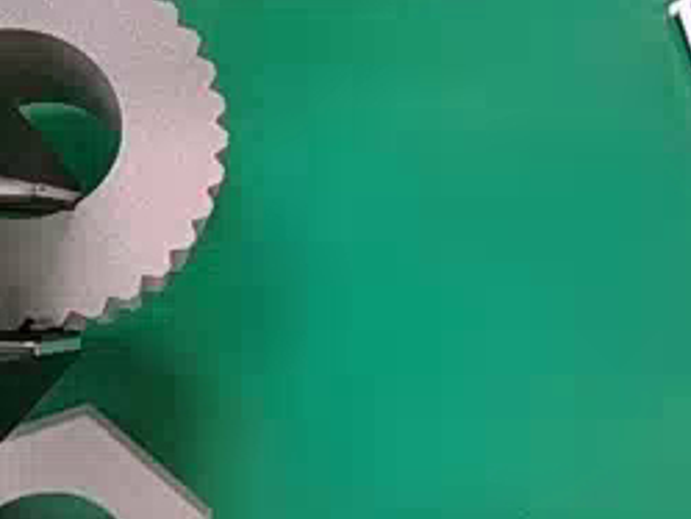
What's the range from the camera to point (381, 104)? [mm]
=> 307
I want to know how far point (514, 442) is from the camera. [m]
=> 0.296
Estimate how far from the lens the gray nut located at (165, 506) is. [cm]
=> 16.9
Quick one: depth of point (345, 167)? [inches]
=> 11.4
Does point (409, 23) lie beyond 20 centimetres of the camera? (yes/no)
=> Yes
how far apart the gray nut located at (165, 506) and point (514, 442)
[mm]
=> 187
